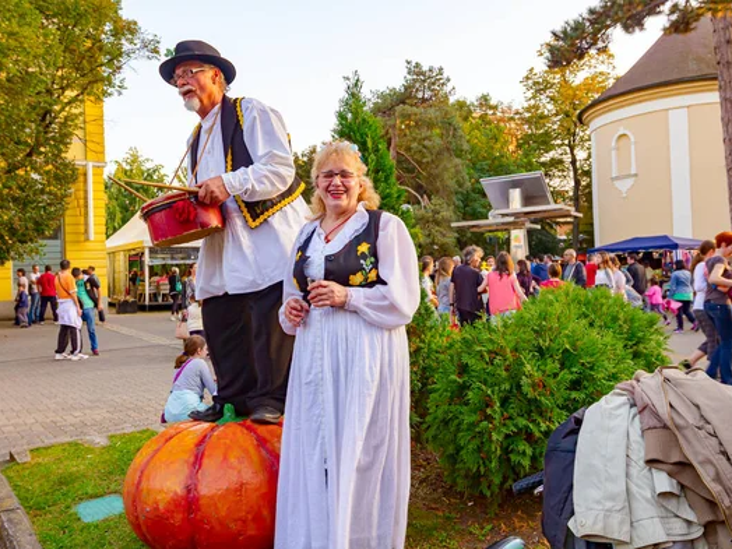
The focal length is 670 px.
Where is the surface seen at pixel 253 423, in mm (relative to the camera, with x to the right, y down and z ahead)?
(-542, 720, 3234)

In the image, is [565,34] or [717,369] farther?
[565,34]

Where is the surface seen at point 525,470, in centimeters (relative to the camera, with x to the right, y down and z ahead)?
(87, 107, 369)

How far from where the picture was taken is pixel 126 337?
17.2 metres

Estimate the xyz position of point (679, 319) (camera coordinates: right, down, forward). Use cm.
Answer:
(745, 106, 1619)

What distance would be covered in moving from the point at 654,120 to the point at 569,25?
548 inches

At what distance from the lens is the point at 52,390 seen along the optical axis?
9.66 m

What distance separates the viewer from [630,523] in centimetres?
231

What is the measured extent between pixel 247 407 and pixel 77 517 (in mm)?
1533

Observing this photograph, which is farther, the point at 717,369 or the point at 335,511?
the point at 717,369

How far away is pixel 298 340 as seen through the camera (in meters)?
2.86

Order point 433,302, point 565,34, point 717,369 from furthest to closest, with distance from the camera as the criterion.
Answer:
1. point 565,34
2. point 717,369
3. point 433,302

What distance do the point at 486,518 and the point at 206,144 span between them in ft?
8.57

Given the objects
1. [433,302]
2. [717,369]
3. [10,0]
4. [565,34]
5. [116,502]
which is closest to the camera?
[116,502]

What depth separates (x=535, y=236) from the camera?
4398cm

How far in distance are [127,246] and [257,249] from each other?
2314cm

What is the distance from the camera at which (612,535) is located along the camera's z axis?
2.28m

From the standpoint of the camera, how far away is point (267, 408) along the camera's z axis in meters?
3.25

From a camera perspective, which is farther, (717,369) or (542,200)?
(542,200)

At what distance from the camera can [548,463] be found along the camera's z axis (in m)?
2.60

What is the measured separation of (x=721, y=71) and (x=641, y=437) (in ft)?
60.4

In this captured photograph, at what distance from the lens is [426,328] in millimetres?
4692

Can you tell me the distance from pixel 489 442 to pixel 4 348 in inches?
583
